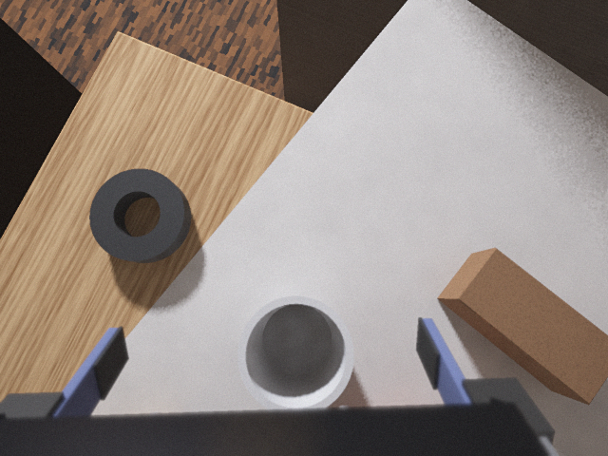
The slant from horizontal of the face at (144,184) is 0°.
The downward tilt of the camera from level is 81°.
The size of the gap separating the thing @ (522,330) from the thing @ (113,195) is 185 millimeters.
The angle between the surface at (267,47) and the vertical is 90°.
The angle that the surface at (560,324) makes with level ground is 0°.
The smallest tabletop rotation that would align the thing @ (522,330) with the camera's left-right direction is 40°.
